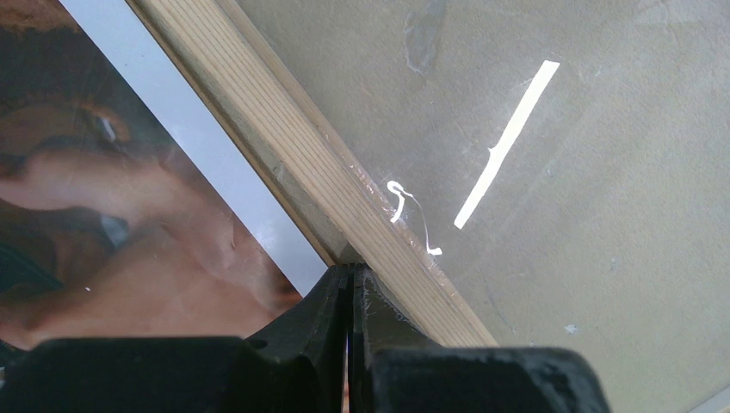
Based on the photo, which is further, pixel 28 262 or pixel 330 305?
pixel 28 262

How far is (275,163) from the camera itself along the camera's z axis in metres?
0.137

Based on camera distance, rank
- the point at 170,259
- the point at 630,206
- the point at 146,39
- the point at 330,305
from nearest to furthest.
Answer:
1. the point at 330,305
2. the point at 146,39
3. the point at 170,259
4. the point at 630,206

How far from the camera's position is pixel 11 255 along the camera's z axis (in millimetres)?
135

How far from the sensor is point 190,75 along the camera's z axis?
0.127 m

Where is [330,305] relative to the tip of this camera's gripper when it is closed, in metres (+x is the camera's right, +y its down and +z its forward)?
(-0.003, 0.000, -0.050)

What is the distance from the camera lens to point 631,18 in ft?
0.457

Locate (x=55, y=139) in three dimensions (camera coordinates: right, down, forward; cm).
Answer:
(-10.8, -2.4, 12.6)

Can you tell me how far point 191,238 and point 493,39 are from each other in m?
0.135

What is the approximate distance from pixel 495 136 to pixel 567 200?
0.045 m

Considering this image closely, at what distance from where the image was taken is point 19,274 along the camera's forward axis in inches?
5.38

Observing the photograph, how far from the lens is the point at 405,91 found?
0.136 metres

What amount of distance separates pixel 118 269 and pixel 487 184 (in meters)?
0.148

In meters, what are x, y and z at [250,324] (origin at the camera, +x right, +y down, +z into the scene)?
(-0.049, 0.047, 0.151)

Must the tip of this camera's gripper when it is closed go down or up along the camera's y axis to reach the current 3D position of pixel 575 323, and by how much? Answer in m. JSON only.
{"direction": "down", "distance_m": 0.030}

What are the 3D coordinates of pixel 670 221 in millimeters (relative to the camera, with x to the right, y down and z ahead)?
(137, 5, 167)

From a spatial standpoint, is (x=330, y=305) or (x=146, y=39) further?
(x=146, y=39)

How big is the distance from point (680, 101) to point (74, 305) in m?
0.257

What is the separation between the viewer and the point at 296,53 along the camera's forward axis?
128 mm

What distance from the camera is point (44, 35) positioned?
0.382ft

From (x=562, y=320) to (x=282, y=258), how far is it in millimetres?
134

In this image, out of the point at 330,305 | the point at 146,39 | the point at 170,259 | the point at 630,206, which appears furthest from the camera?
the point at 630,206

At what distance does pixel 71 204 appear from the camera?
0.434ft

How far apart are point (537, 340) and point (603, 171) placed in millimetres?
84

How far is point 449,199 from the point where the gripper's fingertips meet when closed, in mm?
50

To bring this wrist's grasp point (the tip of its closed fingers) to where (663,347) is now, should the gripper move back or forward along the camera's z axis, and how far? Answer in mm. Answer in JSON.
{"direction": "forward", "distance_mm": 40}
